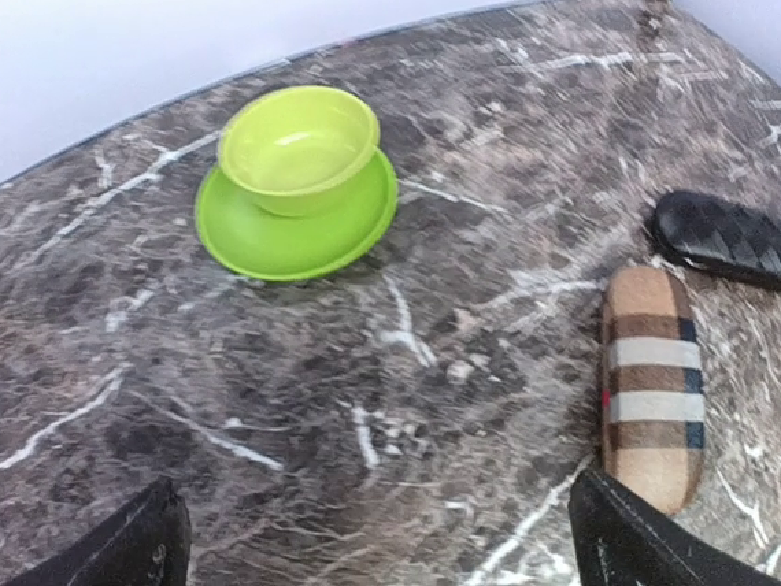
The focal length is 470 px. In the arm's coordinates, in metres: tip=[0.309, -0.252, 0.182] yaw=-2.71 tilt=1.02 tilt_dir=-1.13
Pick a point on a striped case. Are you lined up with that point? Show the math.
Striped case: pixel (651, 367)
Spot straight below the gripper: (388, 528)
Gap right in the picture ~ 0.153 m
Gap up in the picture ~ 0.070 m
Picture right, in the arm's axes = (cos(yaw), sin(yaw)) = (cos(-2.71), sin(-2.71)) = (-0.908, -0.418)
Picture up, in the arm's axes = (-sin(yaw), cos(yaw)) = (0.418, -0.908)
Move = gap right * picture right + gap up * picture up = 0.153 * (-0.908, -0.418) + 0.070 * (0.418, -0.908) = (-0.110, -0.128) m
Goal = tip + move = (0.309, -0.252) + (-0.110, -0.128) = (0.199, -0.380) m
Length of the move = sqrt((-0.110)**2 + (-0.128)**2) = 0.169 m
Lined up (within 0.02 m)? 0.169 >= 0.02, so no
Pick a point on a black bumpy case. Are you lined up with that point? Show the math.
Black bumpy case: pixel (713, 236)
Spot straight below the gripper: (388, 528)
Gap right in the picture ~ 0.246 m
Gap up in the picture ~ 0.164 m
Picture right, in the arm's axes = (cos(yaw), sin(yaw)) = (cos(-2.71), sin(-2.71)) = (-0.908, -0.418)
Picture up, in the arm's axes = (-sin(yaw), cos(yaw)) = (0.418, -0.908)
Move = gap right * picture right + gap up * picture up = 0.246 * (-0.908, -0.418) + 0.164 * (0.418, -0.908) = (-0.155, -0.252) m
Goal = tip + move = (0.309, -0.252) + (-0.155, -0.252) = (0.154, -0.504) m
Length of the move = sqrt((-0.155)**2 + (-0.252)**2) = 0.296 m
Lined up (within 0.02 m)? 0.296 >= 0.02, so no
